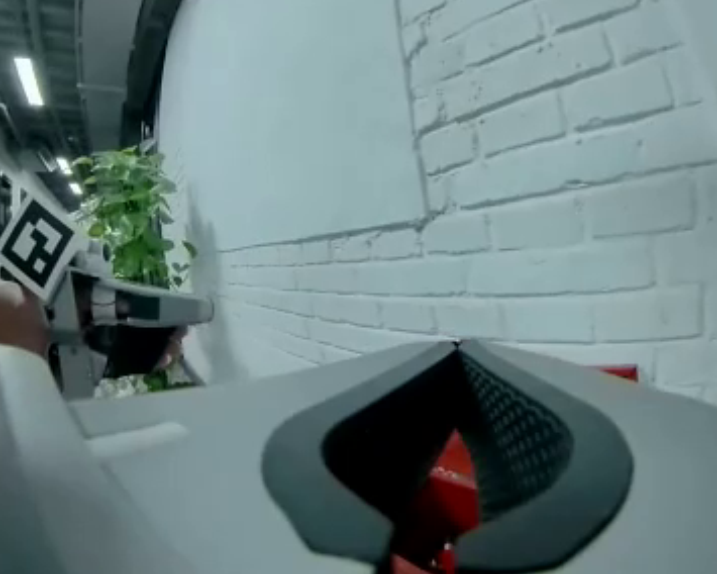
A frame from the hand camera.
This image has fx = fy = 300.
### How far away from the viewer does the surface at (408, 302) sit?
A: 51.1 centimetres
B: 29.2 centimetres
A: 51.1 centimetres

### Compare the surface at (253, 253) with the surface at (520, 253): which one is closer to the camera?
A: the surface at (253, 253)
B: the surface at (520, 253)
B: the surface at (520, 253)

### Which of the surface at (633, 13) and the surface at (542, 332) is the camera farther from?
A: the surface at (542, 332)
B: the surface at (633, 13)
A: the surface at (542, 332)

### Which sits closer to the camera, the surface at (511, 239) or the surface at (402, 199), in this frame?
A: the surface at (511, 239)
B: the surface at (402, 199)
A: the surface at (511, 239)

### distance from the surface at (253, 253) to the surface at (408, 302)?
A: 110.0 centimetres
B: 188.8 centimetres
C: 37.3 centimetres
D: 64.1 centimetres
D: 64.1 centimetres

